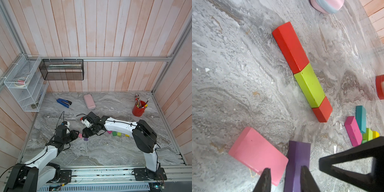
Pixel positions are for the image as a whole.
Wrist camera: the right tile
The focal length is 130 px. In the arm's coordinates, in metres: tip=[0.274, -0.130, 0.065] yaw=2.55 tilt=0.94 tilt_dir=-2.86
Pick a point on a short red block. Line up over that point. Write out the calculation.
Short red block: pixel (322, 111)
Where the gripper would land: (261, 162)
Error right in the image: about 0.106 m
Error up in the image: about 0.052 m
Image right, in the arm's axes = (cos(yaw), sin(yaw)) = (cos(2.55), sin(2.55)) = (-0.830, 0.558)
Image up, in the arm's axes = (-sin(yaw), cos(yaw)) = (-0.558, -0.830)
Move = error right * image right + error up * image up = 0.106 * (-0.830, 0.558) + 0.052 * (-0.558, -0.830) = (-0.117, 0.016) m
Target = tip + move = (0.274, -0.130) + (-0.117, 0.016) = (0.157, -0.114) m
Length of the move = sqrt((-0.117)^2 + 0.016^2) = 0.118 m
Lined up before moving (within 0.02 m)? 0.118 >= 0.02, so no
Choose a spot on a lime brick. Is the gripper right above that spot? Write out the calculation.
Lime brick: pixel (309, 86)
Where the gripper would land: (261, 162)
Error right in the image: about 0.075 m
Error up in the image: about 0.085 m
Image right, in the arm's axes = (cos(yaw), sin(yaw)) = (cos(2.55), sin(2.55)) = (-0.830, 0.558)
Image up, in the arm's axes = (-sin(yaw), cos(yaw)) = (-0.558, -0.830)
Move = error right * image right + error up * image up = 0.075 * (-0.830, 0.558) + 0.085 * (-0.558, -0.830) = (-0.110, -0.029) m
Target = tip + move = (0.274, -0.130) + (-0.110, -0.029) = (0.164, -0.159) m
Length of the move = sqrt((-0.110)^2 + (-0.029)^2) = 0.114 m
Lined up (within 0.02 m)? 0.114 >= 0.02, so no
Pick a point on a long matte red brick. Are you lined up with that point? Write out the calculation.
Long matte red brick: pixel (290, 46)
Where the gripper would land: (261, 162)
Error right in the image: about 0.037 m
Error up in the image: about 0.128 m
Image right, in the arm's axes = (cos(yaw), sin(yaw)) = (cos(2.55), sin(2.55)) = (-0.830, 0.558)
Image up, in the arm's axes = (-sin(yaw), cos(yaw)) = (-0.558, -0.830)
Move = error right * image right + error up * image up = 0.037 * (-0.830, 0.558) + 0.128 * (-0.558, -0.830) = (-0.102, -0.086) m
Target = tip + move = (0.274, -0.130) + (-0.102, -0.086) = (0.172, -0.216) m
Length of the move = sqrt((-0.102)^2 + (-0.086)^2) = 0.133 m
Lined up (within 0.02 m)? 0.133 >= 0.02, so no
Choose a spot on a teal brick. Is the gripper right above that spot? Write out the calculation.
Teal brick: pixel (360, 118)
Where the gripper would land: (261, 162)
Error right in the image: about 0.272 m
Error up in the image: about 0.049 m
Image right, in the arm's axes = (cos(yaw), sin(yaw)) = (cos(2.55), sin(2.55)) = (-0.830, 0.558)
Image up, in the arm's axes = (-sin(yaw), cos(yaw)) = (-0.558, -0.830)
Move = error right * image right + error up * image up = 0.272 * (-0.830, 0.558) + 0.049 * (-0.558, -0.830) = (-0.253, 0.111) m
Target = tip + move = (0.274, -0.130) + (-0.253, 0.111) = (0.021, -0.019) m
Length of the move = sqrt((-0.253)^2 + 0.111^2) = 0.276 m
Lined up (within 0.02 m)? 0.276 >= 0.02, so no
